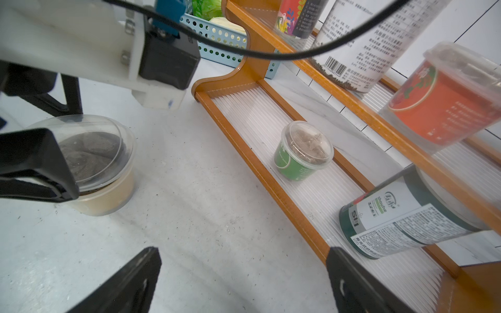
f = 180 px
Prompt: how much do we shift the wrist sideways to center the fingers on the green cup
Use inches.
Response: right 3 inches

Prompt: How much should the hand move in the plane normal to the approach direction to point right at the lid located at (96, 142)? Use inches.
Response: left 6 inches, up 1 inch

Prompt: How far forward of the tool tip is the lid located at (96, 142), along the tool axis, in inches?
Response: around 4 inches

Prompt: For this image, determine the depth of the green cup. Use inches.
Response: around 9 inches

